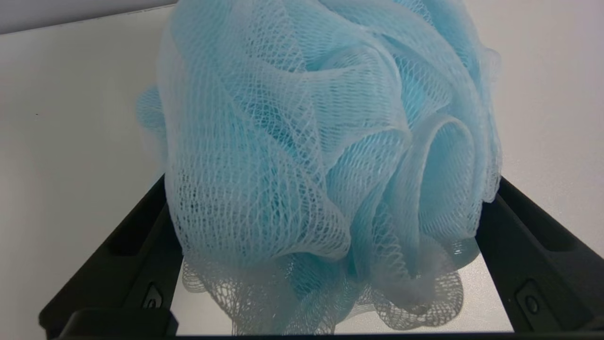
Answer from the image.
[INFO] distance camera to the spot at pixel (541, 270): 3 inches
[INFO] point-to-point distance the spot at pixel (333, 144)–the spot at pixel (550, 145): 8 inches
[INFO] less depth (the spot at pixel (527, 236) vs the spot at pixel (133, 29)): The spot at pixel (527, 236)
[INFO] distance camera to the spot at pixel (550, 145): 8 inches
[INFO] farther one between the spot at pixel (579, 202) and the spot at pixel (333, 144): The spot at pixel (579, 202)
